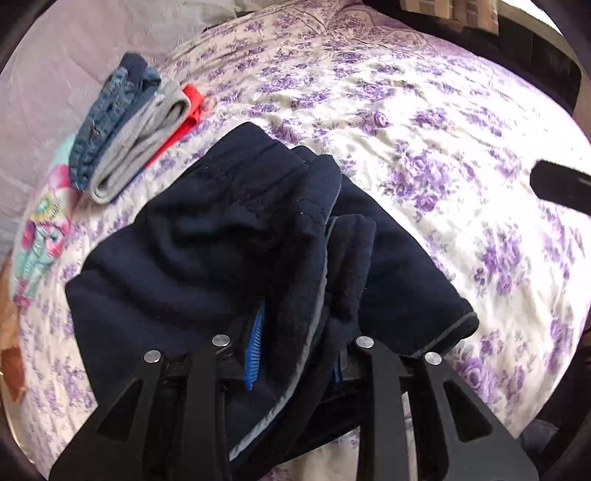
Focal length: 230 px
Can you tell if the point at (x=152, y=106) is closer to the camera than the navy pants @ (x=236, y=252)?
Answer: Nope.
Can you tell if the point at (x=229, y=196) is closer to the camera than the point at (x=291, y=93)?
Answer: Yep.
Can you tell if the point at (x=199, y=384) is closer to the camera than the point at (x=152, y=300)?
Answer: Yep.
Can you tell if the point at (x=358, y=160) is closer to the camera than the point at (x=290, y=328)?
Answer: Nope.
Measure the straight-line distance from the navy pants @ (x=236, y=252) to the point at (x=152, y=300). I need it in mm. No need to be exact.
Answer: Around 56 millimeters.
